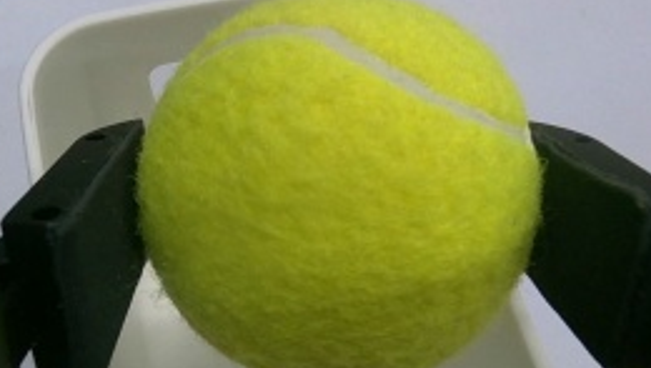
Can you tell how far the white bin at x=58, y=66 is from the camera? (Unit: mm)
about 140 mm
the depth at the tennis ball at x=339, y=189? (Unit: mm)
about 77 mm
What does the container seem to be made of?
White plastic, by the look of it
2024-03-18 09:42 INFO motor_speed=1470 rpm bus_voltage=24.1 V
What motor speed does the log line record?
1470 rpm
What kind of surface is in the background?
A plain, pale bluish-white surface
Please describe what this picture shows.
A bright yellow-green tennis ball with a pale curved seam is between two dark gripper jaws. Behind and below it is a white container with rounded corners, on a plain pale surface.
